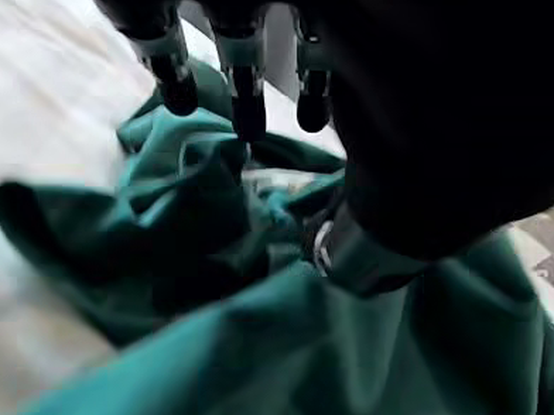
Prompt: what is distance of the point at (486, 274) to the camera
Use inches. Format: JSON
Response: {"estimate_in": 5.6}

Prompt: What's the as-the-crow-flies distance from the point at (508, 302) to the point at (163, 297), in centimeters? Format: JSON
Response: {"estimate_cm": 11.1}

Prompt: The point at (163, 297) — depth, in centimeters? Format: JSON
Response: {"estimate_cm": 13.1}

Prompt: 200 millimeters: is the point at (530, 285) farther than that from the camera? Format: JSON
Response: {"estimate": false}

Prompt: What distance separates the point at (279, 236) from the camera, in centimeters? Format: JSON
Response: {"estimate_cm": 15.6}

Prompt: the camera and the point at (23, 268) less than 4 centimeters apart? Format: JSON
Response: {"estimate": false}

